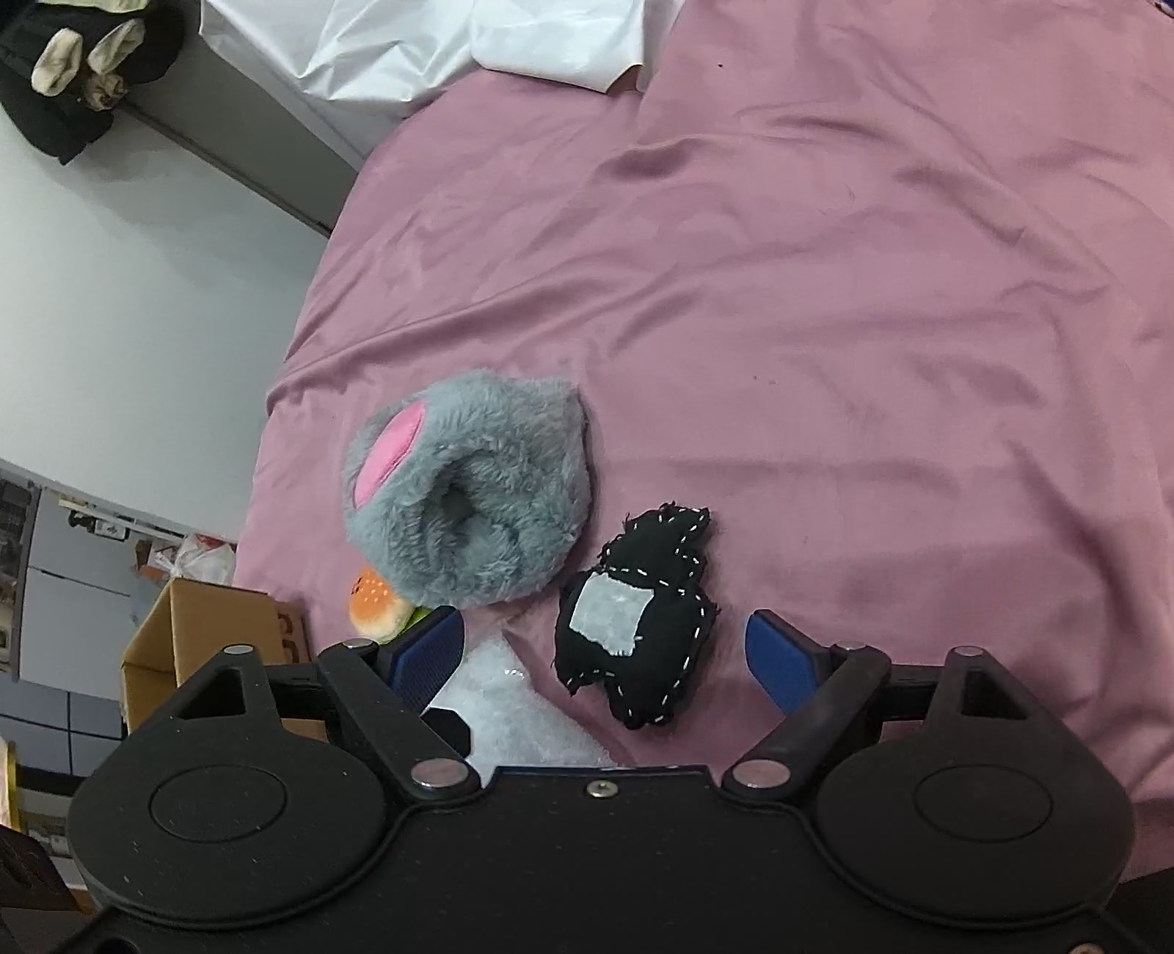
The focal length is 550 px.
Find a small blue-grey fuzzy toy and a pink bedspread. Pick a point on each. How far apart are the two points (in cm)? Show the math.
Small blue-grey fuzzy toy: pixel (467, 498), depth: about 17.0 cm
Pink bedspread: pixel (850, 286), depth: about 15.4 cm
Difference in the image plane: about 13.9 cm
Depth difference = 17.0 - 15.4 = 1.6 cm
Straight-line distance = sqrt(difference in the image plane^2 + depth difference^2) = sqrt(13.9^2 + 1.6^2) = 14.0 cm
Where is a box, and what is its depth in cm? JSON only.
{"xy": [193, 621], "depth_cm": 22.5}
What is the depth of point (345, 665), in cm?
8.2
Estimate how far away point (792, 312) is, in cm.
16.3
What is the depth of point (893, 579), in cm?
12.5
